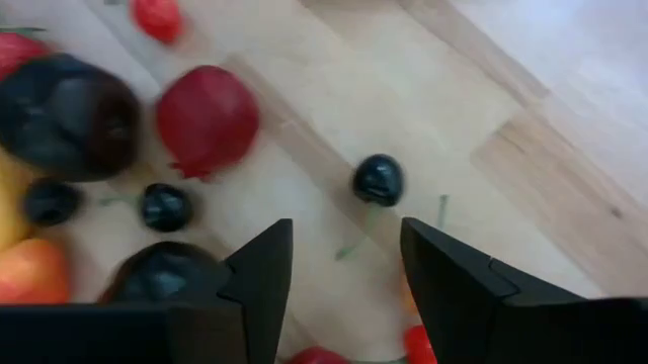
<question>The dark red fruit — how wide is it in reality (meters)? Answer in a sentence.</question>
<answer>In reality, the dark red fruit is 0.044 m wide.</answer>
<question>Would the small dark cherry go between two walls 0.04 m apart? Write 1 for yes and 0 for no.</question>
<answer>1</answer>
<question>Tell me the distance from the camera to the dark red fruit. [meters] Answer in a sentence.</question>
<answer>Relative to the camera, the dark red fruit sits at a depth of 0.135 m.</answer>
